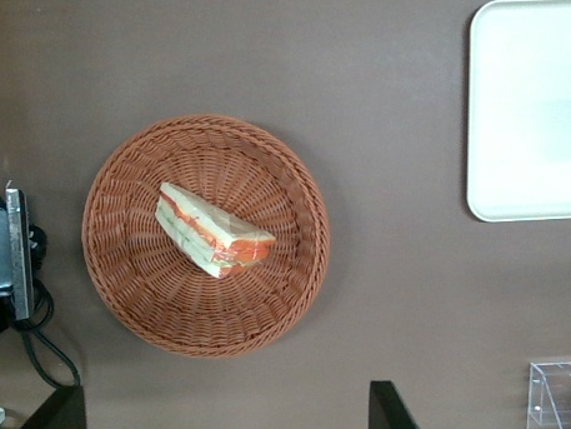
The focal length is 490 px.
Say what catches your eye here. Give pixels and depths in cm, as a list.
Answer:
- round reddish-brown basket [140,284]: 62.3 cm
- sandwich [213,230]: 51.5 cm
- cream tray [541,160]: 60.6 cm

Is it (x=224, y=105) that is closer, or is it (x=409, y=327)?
(x=224, y=105)

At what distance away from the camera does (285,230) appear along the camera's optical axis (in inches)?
24.20

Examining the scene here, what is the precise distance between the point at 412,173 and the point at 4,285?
20.22 inches

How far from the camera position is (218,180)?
60.3cm

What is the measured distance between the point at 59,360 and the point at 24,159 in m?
0.273

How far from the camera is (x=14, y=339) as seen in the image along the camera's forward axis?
25.84 inches

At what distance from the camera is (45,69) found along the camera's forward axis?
600 millimetres

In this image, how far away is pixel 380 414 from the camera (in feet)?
0.432

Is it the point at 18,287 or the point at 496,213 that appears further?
the point at 496,213

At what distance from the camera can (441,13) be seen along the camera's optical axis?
581 mm

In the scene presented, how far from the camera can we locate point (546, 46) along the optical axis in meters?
0.584

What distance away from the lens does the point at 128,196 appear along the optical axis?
605 millimetres

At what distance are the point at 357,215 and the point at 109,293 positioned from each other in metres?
0.322

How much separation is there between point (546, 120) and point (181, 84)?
45.4 cm

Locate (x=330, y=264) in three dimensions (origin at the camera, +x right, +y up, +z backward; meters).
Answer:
(0.059, -0.066, -0.633)

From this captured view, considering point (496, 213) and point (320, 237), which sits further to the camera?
point (496, 213)

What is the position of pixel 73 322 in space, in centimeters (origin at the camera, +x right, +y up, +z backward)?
(-28.6, -14.5, -65.1)
